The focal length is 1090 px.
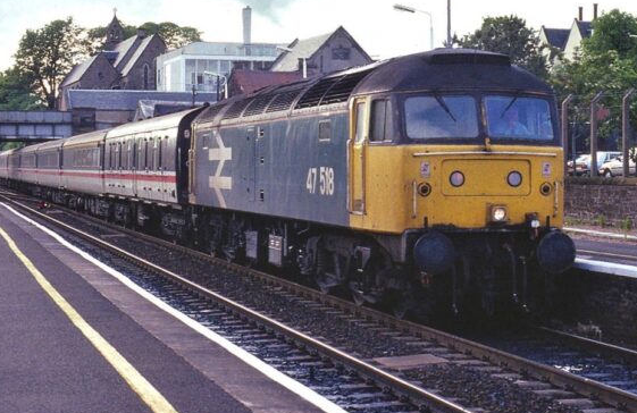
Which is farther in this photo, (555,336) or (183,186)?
(183,186)

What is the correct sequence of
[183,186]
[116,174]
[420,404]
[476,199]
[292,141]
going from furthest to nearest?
1. [116,174]
2. [183,186]
3. [292,141]
4. [476,199]
5. [420,404]

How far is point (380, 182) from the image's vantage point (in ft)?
42.2

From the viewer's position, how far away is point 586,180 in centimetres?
3151

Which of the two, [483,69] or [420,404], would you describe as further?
[483,69]

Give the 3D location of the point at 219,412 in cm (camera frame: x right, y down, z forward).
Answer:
(-75, 155, 819)

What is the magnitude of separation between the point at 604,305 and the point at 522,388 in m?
3.94

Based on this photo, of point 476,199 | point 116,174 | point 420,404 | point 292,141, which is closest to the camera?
point 420,404

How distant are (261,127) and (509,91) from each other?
5.46 meters

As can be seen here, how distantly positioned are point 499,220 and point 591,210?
19.3m

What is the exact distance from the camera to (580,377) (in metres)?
9.73

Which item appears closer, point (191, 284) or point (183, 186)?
point (191, 284)

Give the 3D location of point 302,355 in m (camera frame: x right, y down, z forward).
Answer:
(-0.17, 1.58, 11.53)

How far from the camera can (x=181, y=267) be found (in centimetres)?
2087

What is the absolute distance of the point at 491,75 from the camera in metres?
13.3

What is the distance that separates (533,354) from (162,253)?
13613 millimetres

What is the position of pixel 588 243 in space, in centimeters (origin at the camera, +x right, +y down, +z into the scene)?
(620, 85, 2491)

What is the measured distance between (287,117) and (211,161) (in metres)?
5.09

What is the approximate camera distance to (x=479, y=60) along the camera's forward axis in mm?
13405

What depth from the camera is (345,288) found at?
15.9 m

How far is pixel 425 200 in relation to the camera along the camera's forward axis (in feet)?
41.2

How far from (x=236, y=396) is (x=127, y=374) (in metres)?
1.31

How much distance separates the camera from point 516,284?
1302 cm
